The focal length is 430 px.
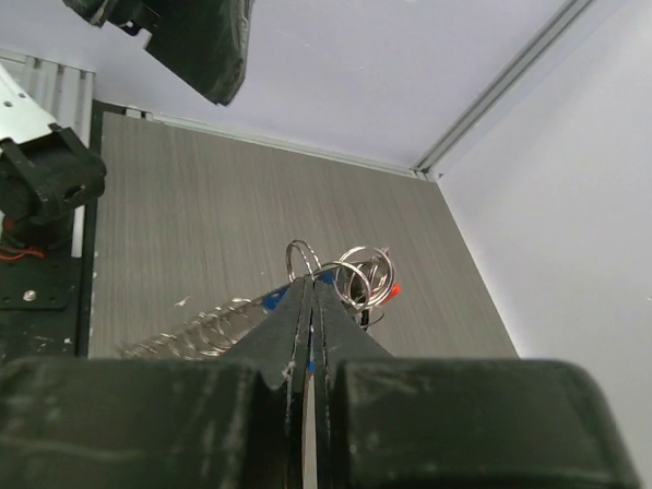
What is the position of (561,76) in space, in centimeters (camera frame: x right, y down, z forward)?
(43.2, -30.7, 77.8)

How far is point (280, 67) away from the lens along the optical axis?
0.73 meters

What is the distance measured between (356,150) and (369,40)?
265mm

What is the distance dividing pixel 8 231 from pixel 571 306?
0.82 metres

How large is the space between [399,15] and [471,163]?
0.37 metres

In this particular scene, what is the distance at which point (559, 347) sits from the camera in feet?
2.46

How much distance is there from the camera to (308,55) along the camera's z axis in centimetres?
72.4

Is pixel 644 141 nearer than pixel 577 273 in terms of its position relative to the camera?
Yes

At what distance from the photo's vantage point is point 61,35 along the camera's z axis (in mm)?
606

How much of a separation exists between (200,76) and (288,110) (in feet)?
2.21

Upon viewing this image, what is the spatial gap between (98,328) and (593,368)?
2.335 ft

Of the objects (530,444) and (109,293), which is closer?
(530,444)

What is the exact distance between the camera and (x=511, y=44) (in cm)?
79.4

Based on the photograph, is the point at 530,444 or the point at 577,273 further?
the point at 577,273

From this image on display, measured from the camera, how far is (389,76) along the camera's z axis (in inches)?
31.45

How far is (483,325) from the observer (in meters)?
0.79

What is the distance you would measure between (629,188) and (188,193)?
0.69 meters

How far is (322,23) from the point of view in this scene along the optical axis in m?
0.68

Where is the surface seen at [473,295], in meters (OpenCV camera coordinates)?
(0.282, 0.097, 0.824)

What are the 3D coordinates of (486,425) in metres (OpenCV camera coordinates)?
(0.012, 0.013, 0.032)

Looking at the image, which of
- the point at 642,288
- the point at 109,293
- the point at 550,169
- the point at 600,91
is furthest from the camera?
the point at 550,169

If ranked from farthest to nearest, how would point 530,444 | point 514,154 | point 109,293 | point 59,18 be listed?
point 514,154, point 59,18, point 109,293, point 530,444

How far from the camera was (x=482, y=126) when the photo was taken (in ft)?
2.99
